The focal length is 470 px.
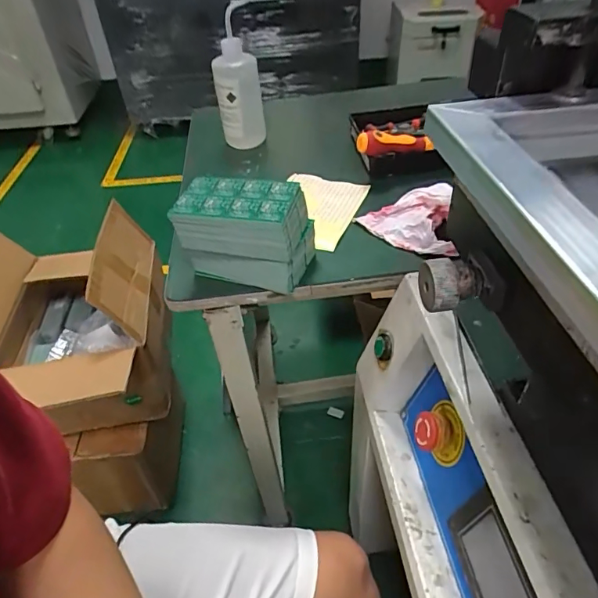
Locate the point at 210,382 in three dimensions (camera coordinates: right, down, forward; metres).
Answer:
(-0.239, 0.226, 1.279)

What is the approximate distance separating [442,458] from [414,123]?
54.5cm

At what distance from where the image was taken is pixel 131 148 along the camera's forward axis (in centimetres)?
250.1

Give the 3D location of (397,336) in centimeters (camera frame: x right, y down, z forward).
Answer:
(11.3, 4.4, 54.1)

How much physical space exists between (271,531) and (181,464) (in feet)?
2.333

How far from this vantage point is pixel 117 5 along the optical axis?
82.20 inches

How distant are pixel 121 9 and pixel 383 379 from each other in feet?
7.325

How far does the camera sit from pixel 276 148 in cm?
119.2

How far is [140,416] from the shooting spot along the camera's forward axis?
2.944 feet

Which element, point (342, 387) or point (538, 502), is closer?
point (538, 502)

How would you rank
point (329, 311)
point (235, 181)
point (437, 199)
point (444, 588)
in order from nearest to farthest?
point (444, 588), point (235, 181), point (437, 199), point (329, 311)

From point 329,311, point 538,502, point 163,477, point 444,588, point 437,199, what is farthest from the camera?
point 329,311

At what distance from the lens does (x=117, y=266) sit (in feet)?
3.013

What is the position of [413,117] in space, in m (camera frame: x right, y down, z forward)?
(0.192, -0.305, 0.789)

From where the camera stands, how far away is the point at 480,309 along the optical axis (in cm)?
46.0

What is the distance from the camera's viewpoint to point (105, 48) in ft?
7.506

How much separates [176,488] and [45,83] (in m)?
2.008

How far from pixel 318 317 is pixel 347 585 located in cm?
111.6

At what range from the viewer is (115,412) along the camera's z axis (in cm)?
88.3

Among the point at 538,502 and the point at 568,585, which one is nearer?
the point at 568,585

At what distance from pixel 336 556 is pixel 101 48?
2.583 meters

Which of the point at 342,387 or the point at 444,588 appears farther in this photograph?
the point at 342,387

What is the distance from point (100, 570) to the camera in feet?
1.147
